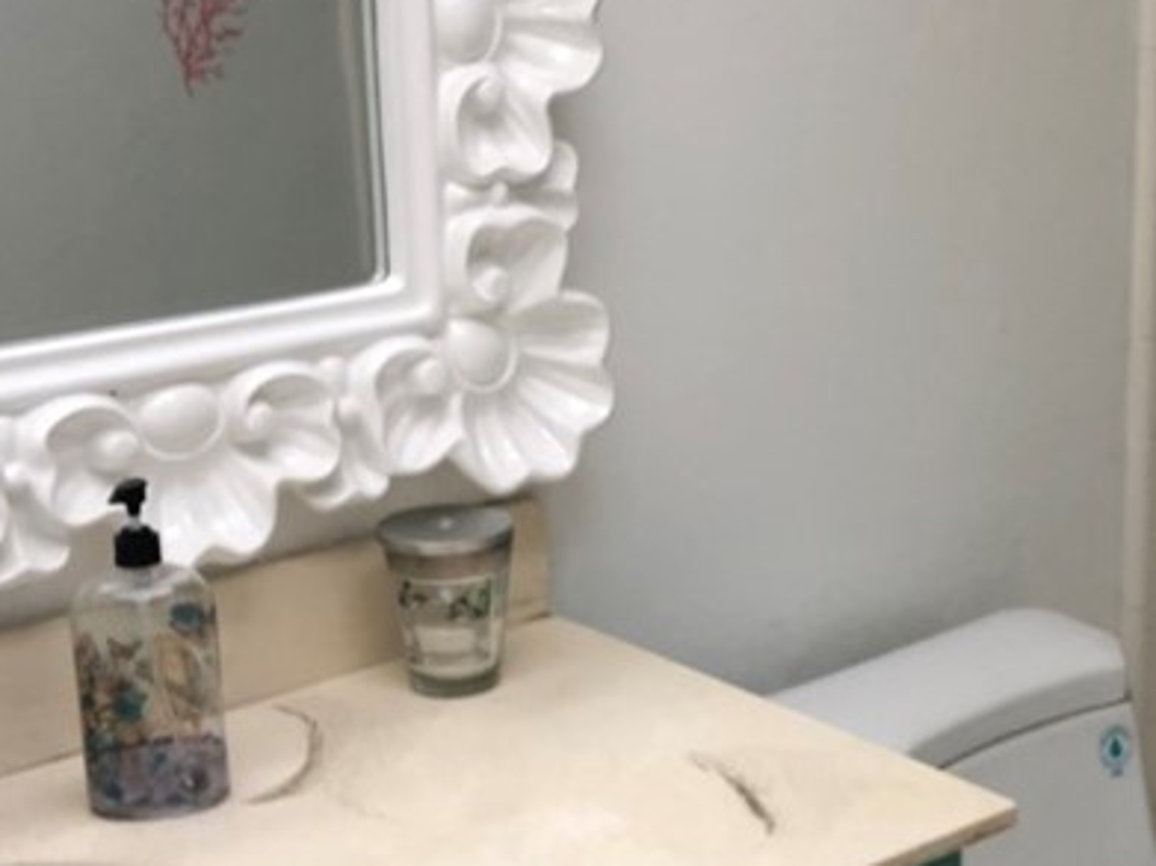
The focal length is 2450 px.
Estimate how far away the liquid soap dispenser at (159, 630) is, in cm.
166.0
